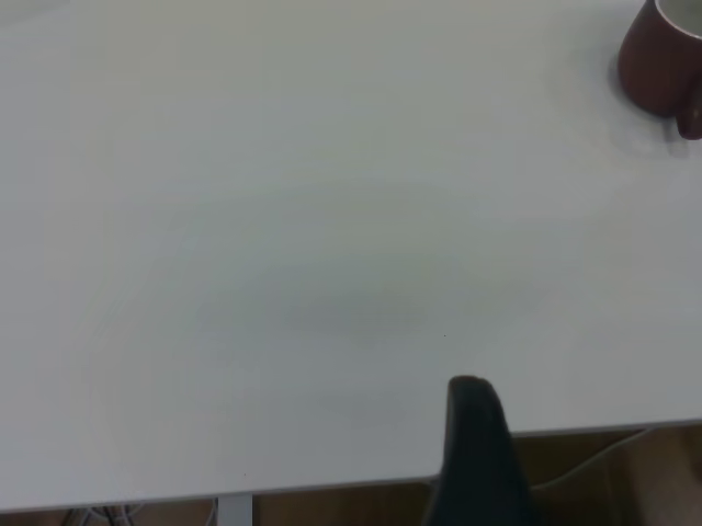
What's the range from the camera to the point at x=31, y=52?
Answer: around 59 cm
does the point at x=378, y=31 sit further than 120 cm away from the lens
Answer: nope
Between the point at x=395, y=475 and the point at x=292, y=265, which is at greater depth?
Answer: the point at x=292, y=265
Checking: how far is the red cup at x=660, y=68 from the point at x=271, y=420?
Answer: around 36 cm
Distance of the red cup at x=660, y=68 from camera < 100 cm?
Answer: yep
